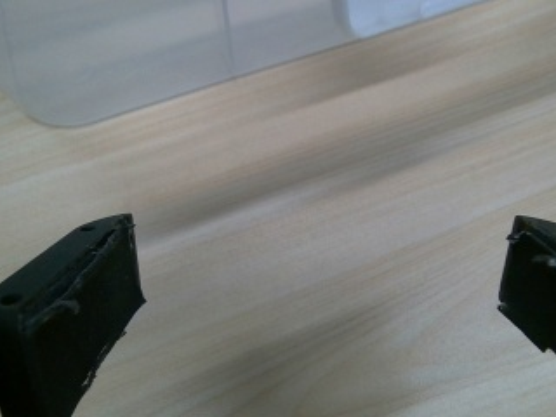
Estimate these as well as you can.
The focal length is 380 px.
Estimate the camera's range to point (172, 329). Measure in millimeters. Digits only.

136

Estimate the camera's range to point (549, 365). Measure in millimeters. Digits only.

134

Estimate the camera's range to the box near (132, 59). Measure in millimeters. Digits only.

175

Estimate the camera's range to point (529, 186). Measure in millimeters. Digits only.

157

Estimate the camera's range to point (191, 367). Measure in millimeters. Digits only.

132

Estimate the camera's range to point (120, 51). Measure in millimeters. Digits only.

176

